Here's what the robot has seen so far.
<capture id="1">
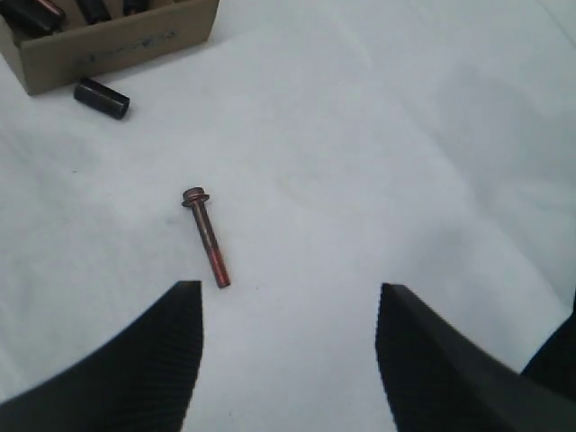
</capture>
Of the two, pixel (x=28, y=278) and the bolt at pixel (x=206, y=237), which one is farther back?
the bolt at pixel (x=206, y=237)

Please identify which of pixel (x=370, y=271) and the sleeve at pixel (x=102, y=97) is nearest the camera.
the sleeve at pixel (x=102, y=97)

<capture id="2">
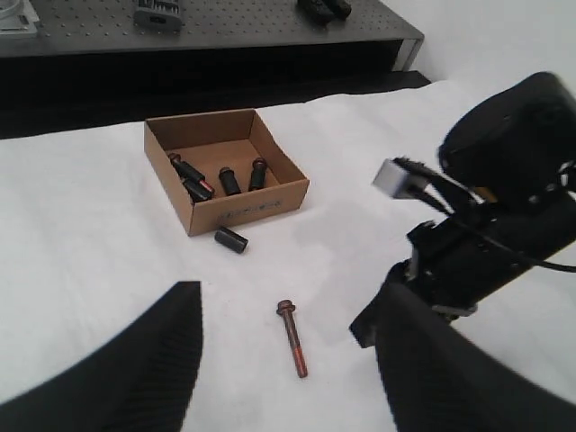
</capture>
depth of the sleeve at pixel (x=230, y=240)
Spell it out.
forty-eight centimetres

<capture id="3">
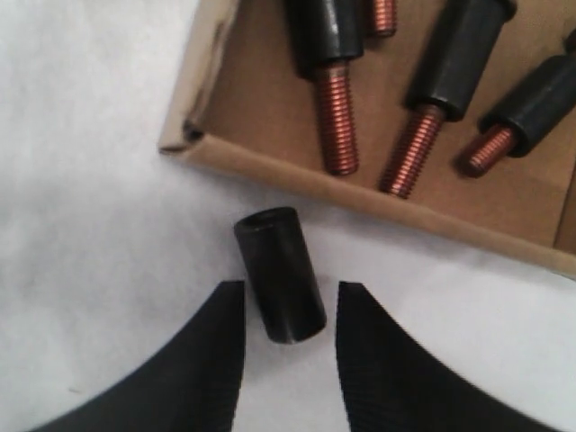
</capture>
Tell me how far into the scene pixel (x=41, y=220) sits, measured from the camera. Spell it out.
eleven centimetres

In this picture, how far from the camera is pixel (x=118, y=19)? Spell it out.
eleven centimetres

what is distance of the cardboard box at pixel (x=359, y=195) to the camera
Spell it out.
nine centimetres

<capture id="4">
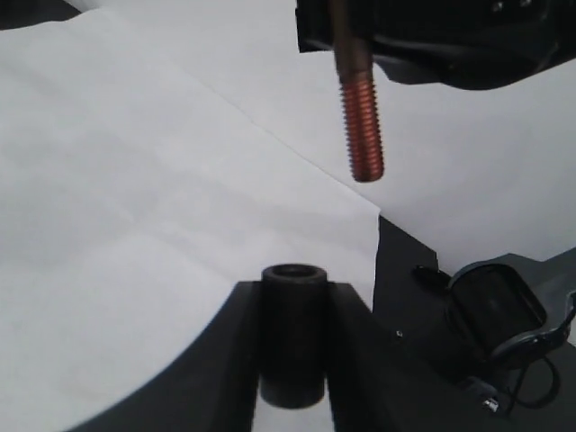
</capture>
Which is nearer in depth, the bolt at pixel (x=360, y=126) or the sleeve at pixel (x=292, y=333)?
the sleeve

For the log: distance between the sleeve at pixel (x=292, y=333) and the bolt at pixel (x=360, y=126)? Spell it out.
eight centimetres

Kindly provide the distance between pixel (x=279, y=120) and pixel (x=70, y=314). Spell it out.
forty-seven centimetres

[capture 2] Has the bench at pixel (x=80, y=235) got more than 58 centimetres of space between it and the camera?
no

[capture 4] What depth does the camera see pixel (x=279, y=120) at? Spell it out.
seventy-three centimetres

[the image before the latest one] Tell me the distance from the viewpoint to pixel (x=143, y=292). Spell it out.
twelve centimetres

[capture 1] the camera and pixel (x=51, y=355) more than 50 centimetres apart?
no

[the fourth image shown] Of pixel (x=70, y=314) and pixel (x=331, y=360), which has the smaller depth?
pixel (x=331, y=360)

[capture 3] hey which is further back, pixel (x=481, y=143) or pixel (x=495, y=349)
pixel (x=495, y=349)

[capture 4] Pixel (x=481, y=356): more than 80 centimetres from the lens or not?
no

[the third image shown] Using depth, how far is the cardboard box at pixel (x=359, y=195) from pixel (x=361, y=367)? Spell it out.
three centimetres

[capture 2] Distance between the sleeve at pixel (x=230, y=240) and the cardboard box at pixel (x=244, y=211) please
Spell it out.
four centimetres

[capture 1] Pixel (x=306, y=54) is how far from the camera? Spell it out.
forty-three centimetres

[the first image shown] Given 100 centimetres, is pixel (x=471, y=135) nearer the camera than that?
yes

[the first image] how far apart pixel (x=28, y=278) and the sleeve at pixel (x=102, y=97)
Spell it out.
thirteen centimetres

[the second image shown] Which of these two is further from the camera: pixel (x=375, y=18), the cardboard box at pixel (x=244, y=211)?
pixel (x=375, y=18)

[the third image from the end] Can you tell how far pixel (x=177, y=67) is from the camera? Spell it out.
sixty-five centimetres

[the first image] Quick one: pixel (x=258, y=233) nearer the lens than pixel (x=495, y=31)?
yes

